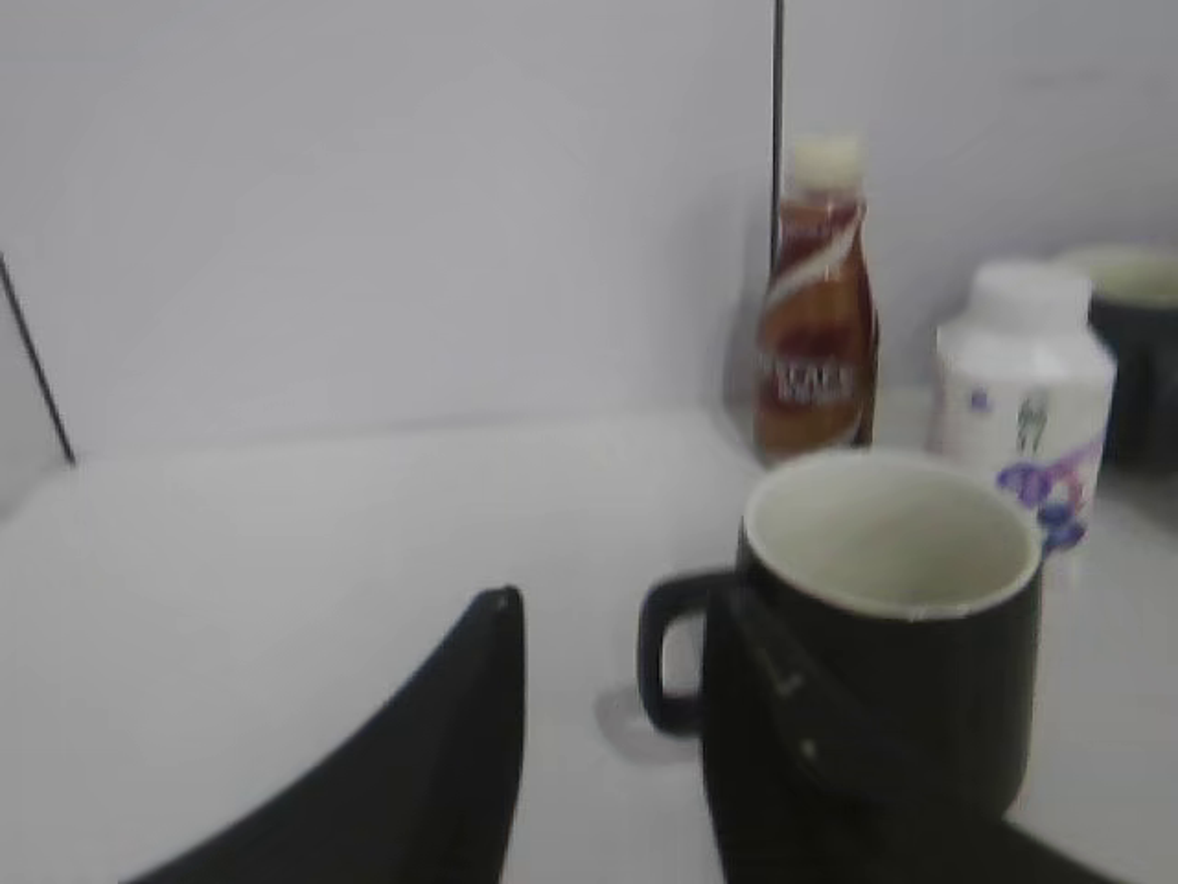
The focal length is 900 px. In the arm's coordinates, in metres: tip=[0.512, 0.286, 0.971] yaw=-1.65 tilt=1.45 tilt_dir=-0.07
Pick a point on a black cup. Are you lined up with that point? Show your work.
Black cup: at (882, 638)
Where the gripper would land if lowered vertically: below the picture
Gap right in the picture ≈ 0.066 m
Gap up in the picture ≈ 0.086 m
Picture right, in the arm's axes = (cos(yaw), sin(yaw)) = (cos(-1.65), sin(-1.65)) = (-0.079, -0.997)
Picture up, in the arm's axes = (-sin(yaw), cos(yaw)) = (0.997, -0.079)
Move = gap right · picture right + gap up · picture up = 0.066 · (-0.079, -0.997) + 0.086 · (0.997, -0.079) = (0.081, -0.073) m
Target = tip + move = (0.512, 0.286) + (0.081, -0.073) = (0.593, 0.213) m
Length of the move = √(0.081² + (-0.073)²) = 0.109 m
Lined up (within 0.02 m)? 0.109 ≥ 0.02, so no
